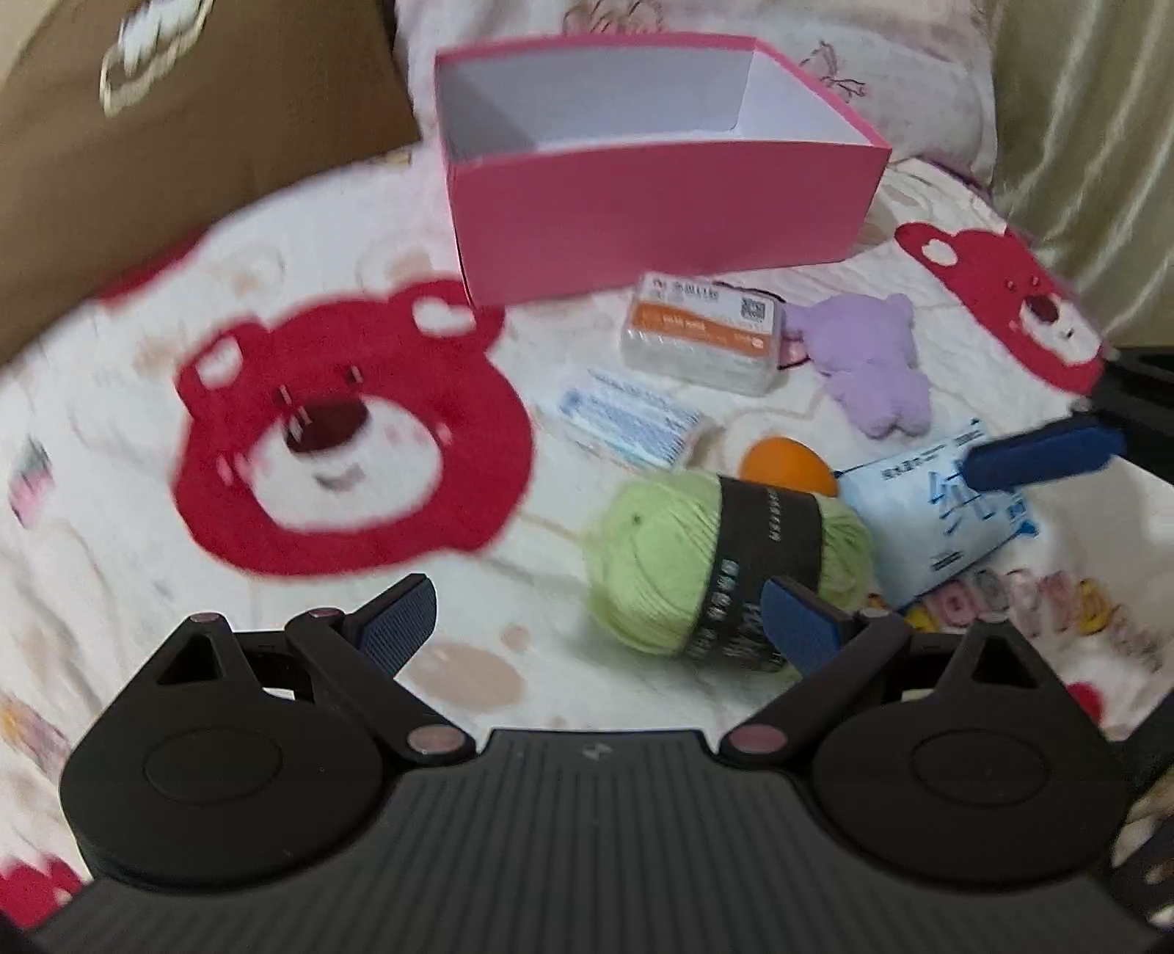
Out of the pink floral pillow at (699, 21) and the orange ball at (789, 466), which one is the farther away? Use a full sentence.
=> Between the pink floral pillow at (699, 21) and the orange ball at (789, 466), the more distant from the lens is the pink floral pillow.
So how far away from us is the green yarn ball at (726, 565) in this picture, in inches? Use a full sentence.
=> In this image, the depth of the green yarn ball at (726, 565) is roughly 7.4in.
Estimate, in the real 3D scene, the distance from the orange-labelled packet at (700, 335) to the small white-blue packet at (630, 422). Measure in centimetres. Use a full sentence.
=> The distance separating the orange-labelled packet at (700, 335) and the small white-blue packet at (630, 422) is roughly 6.7cm.
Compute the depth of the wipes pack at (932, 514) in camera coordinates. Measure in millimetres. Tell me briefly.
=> The wipes pack at (932, 514) sits 249mm from the camera.
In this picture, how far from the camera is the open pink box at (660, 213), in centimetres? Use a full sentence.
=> Looking through the camera, the open pink box at (660, 213) is about 29.3cm away.
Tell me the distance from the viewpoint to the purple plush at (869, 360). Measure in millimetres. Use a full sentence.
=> The purple plush at (869, 360) appears at a camera distance of 287mm.
